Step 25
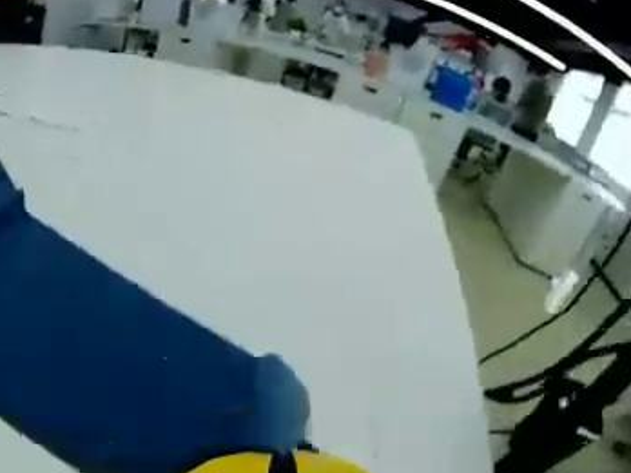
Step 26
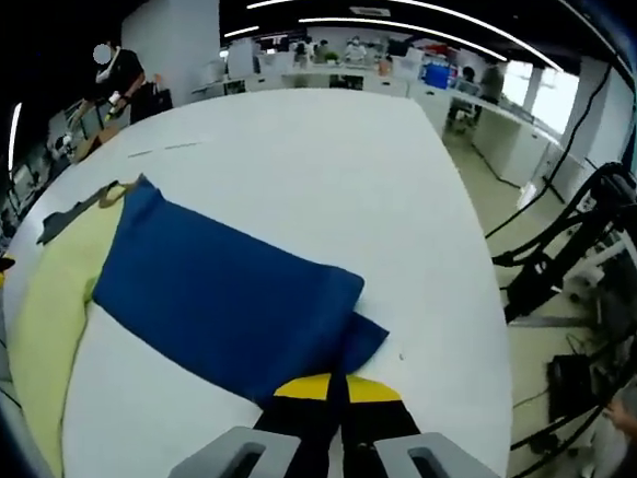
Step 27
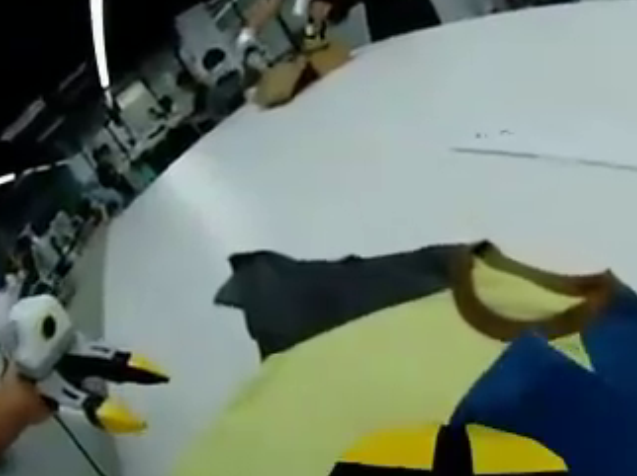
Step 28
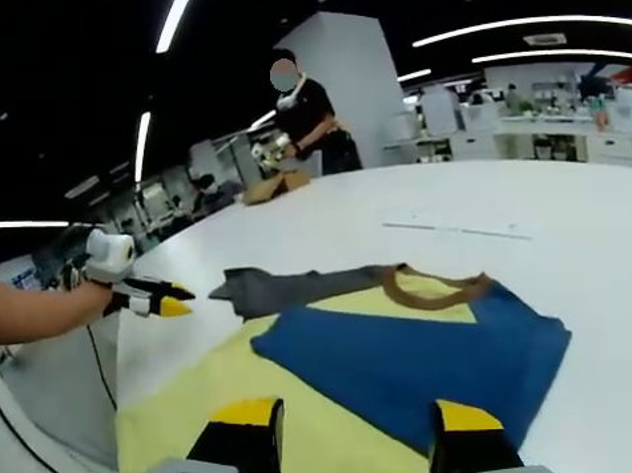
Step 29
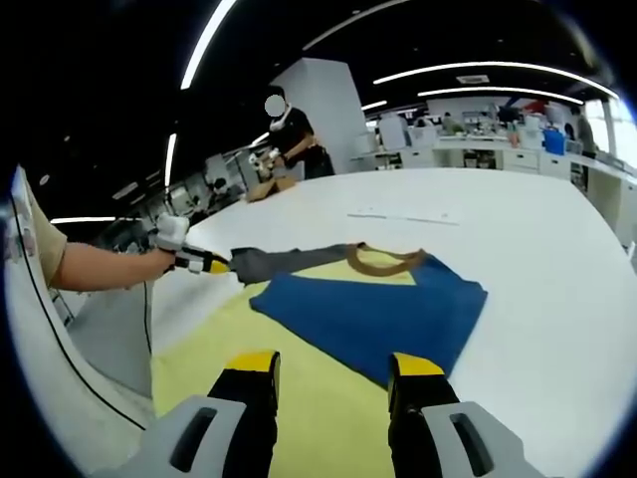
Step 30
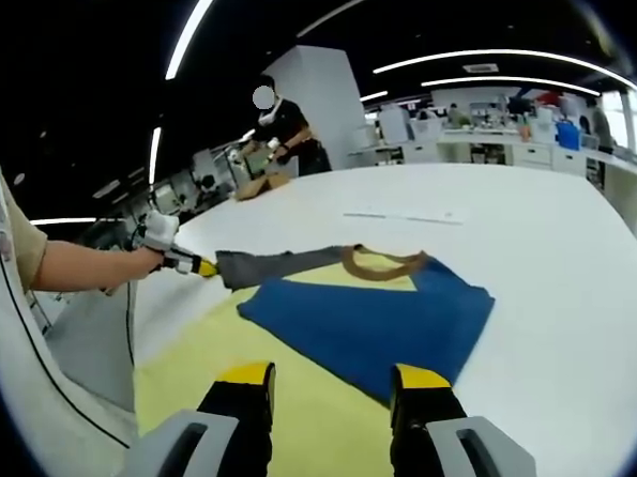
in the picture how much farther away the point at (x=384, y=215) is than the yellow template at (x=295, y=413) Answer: 33 centimeters
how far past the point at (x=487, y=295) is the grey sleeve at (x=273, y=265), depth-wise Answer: 21 centimeters
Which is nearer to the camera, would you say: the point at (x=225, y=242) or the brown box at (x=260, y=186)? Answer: the point at (x=225, y=242)
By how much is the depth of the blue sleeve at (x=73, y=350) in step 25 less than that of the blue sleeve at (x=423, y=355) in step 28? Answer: 4 centimeters
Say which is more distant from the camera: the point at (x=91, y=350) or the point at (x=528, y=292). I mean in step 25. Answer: the point at (x=528, y=292)
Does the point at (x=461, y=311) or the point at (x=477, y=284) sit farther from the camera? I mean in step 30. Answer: the point at (x=477, y=284)
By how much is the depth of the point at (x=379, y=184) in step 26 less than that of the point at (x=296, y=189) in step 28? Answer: 116 centimeters
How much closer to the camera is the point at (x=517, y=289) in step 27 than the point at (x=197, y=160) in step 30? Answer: 450 centimeters
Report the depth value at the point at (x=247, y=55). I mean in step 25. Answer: 273 centimeters
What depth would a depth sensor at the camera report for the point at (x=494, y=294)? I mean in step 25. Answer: 204 centimeters
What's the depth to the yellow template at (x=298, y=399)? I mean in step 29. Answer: 16 centimeters
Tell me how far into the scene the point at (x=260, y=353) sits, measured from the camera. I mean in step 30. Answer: 23 centimeters
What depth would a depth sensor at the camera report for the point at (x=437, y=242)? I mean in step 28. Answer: 40 centimeters
